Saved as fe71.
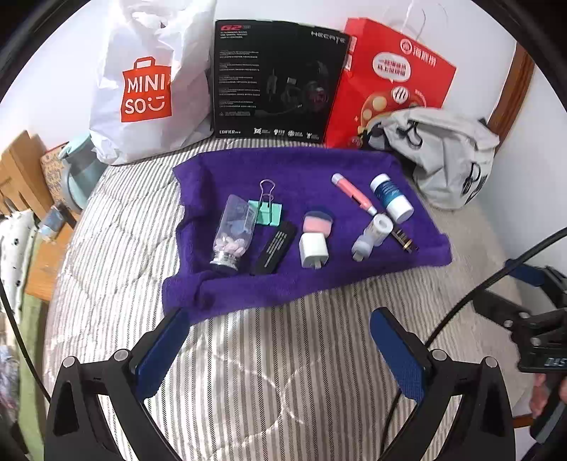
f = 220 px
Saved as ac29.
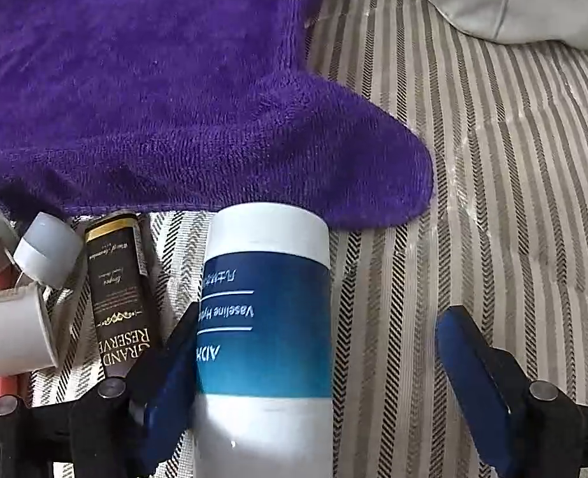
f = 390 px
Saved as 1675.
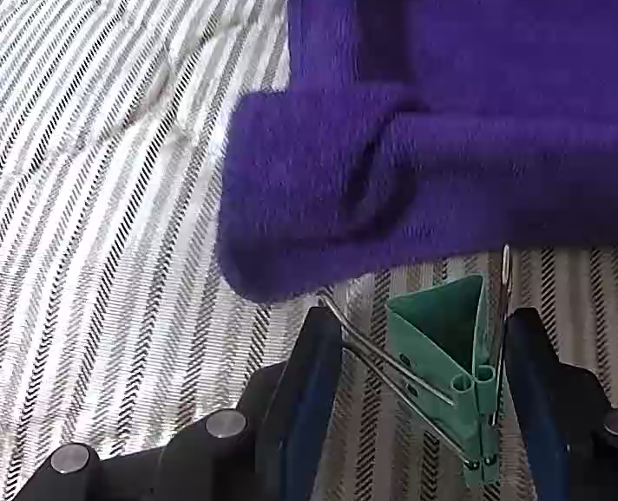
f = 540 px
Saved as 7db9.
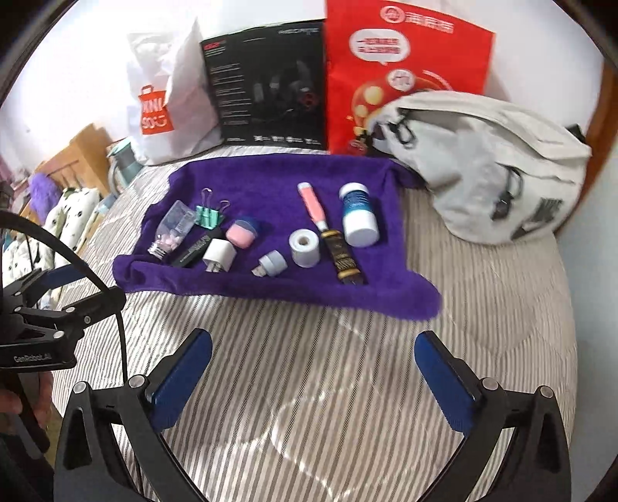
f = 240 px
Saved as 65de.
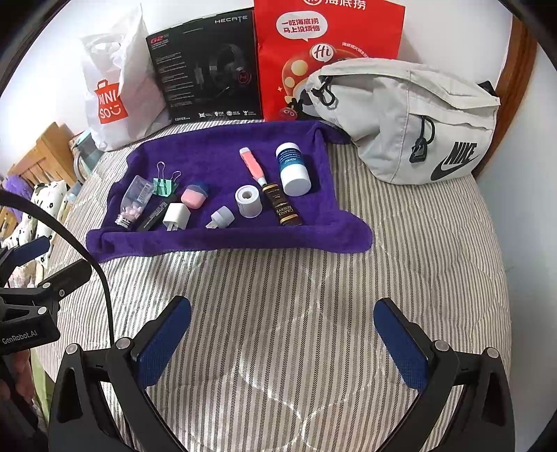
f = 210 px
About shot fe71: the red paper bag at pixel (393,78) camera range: 9.7 inches.
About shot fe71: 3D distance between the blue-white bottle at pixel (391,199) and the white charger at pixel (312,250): 6.3 inches.
